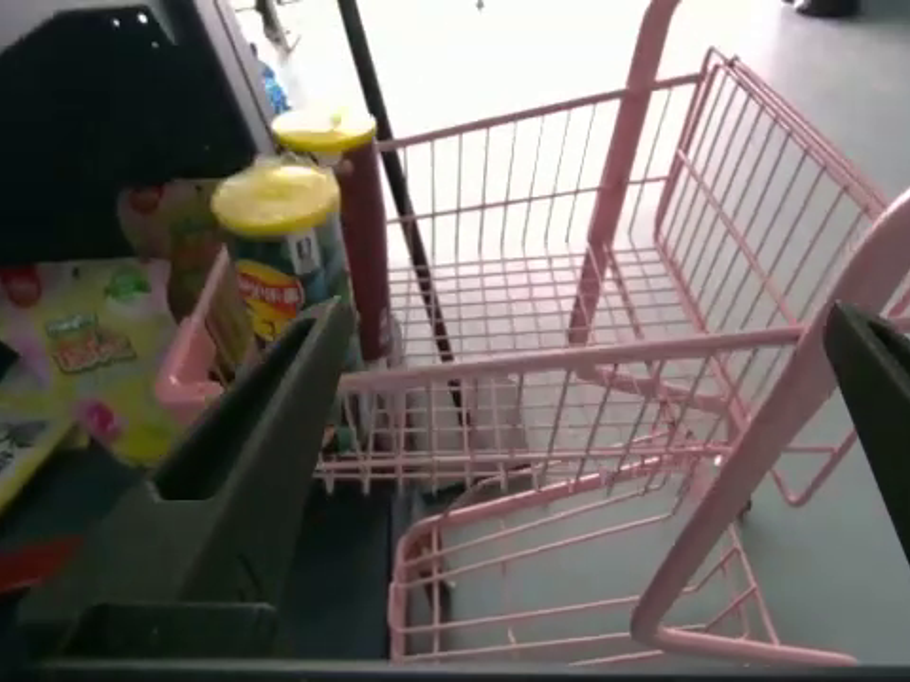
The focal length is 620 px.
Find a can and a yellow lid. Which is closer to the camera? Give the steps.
Can: pixel (325, 135), depth ≈ 41.7 cm
Yellow lid: pixel (275, 199), depth ≈ 34.3 cm
Comparison: 34.3 < 41.7
Answer: yellow lid
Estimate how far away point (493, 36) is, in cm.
293.1
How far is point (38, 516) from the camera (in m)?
0.58
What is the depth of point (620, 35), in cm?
289.3
